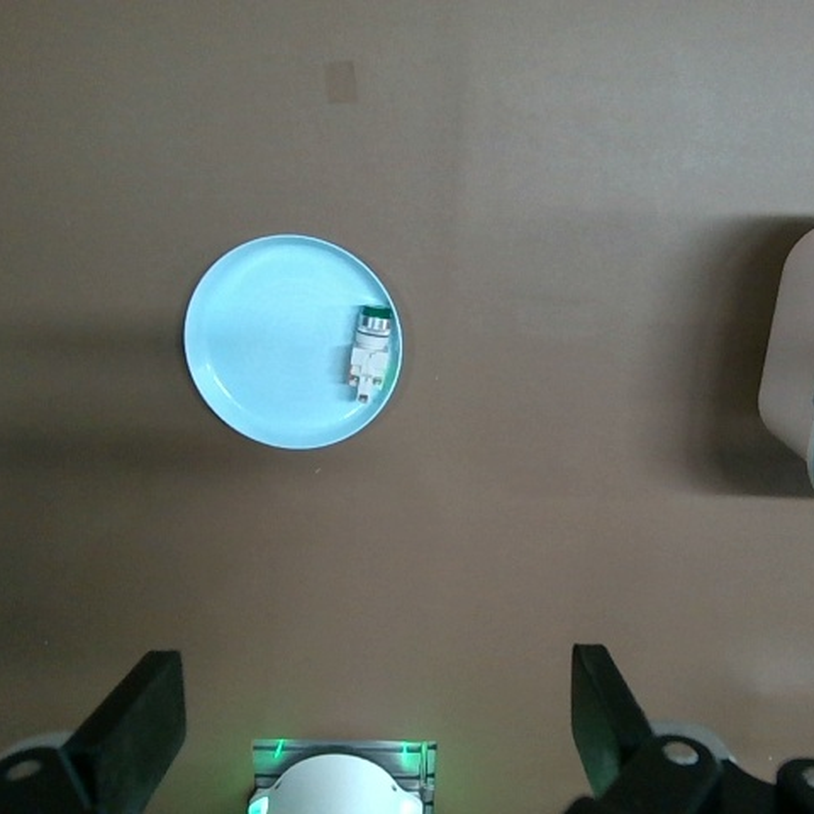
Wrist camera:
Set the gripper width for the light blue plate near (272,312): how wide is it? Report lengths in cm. Looks like 18.4 cm.
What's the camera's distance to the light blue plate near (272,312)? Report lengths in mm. I'd estimate 566 mm.
